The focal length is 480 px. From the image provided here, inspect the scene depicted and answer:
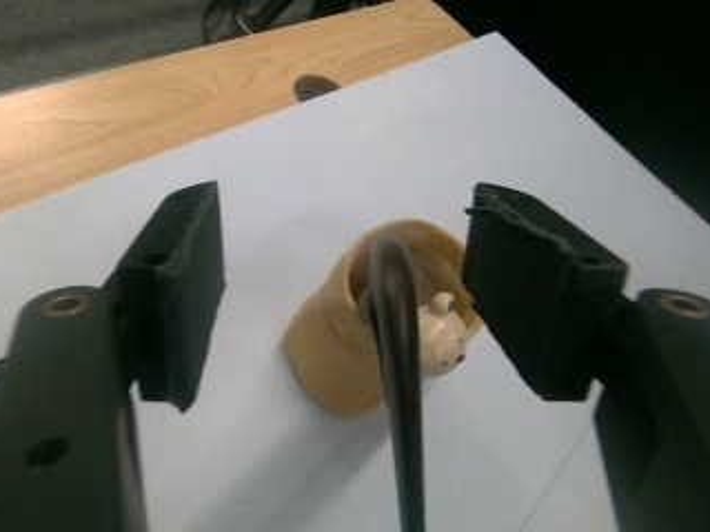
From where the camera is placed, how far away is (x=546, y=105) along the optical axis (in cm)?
49.4

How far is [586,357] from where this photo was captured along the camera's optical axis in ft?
0.287

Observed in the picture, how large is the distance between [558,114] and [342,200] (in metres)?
0.283

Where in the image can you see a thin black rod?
(398, 342)

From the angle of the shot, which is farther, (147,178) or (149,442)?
(147,178)

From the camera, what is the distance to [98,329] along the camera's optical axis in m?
0.069

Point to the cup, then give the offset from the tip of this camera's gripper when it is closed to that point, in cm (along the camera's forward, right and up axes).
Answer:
(333, 357), offset (11.1, -0.6, -4.6)

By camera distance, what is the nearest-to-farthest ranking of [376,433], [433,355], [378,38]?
[433,355], [376,433], [378,38]

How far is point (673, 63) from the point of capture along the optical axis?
74.0cm

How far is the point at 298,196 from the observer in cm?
31.9

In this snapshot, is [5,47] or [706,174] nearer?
[706,174]

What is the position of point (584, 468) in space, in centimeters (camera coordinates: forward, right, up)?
(29.7, 13.6, -12.1)

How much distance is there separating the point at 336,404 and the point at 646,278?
0.308 metres

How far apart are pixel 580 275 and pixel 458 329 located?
104 mm

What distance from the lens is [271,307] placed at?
27.1cm

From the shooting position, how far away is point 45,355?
6.3cm

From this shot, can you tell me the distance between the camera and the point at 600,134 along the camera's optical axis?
1.653 feet

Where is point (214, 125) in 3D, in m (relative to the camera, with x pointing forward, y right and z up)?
(0.348, -0.104, 0.104)

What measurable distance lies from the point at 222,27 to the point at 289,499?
140.1 cm
